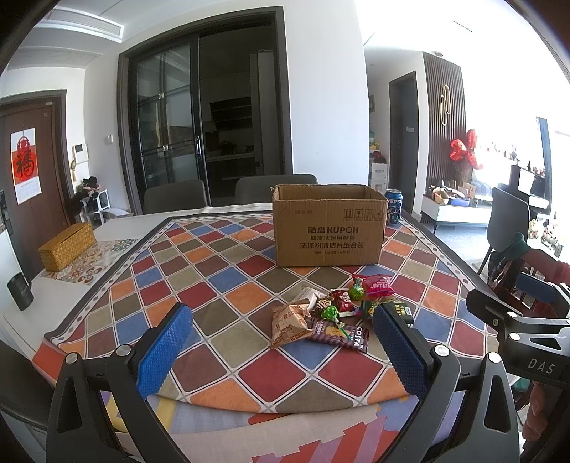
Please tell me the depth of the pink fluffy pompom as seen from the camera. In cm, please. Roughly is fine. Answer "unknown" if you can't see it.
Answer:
unknown
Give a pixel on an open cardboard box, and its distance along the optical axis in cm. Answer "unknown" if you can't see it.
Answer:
(329, 228), 42 cm
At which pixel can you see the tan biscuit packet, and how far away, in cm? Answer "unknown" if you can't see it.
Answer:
(288, 322), 29 cm
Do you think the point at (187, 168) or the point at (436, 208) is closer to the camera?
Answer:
The point at (187, 168).
